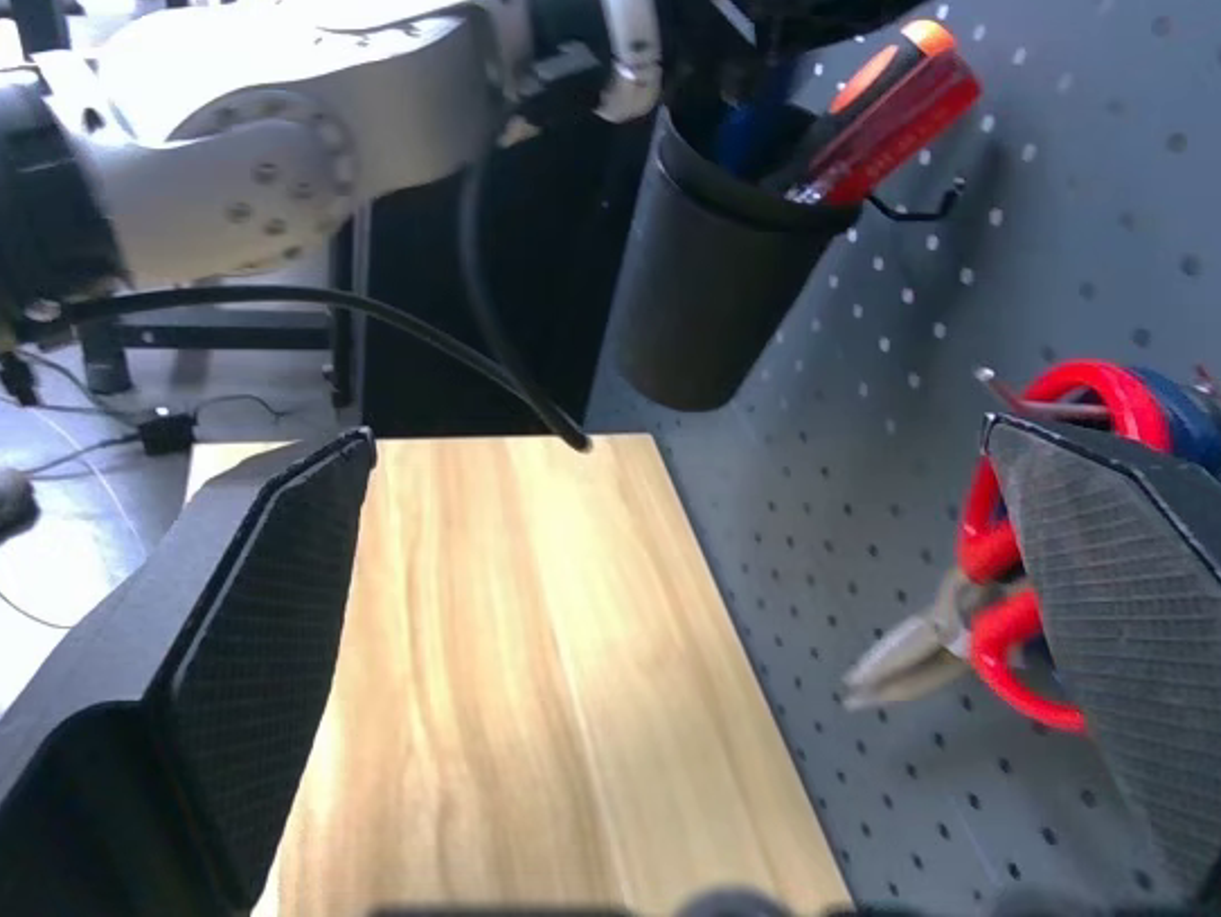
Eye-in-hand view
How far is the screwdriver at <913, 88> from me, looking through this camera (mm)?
about 287 mm
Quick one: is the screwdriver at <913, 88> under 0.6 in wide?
no
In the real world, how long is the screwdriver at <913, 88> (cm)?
about 7 cm
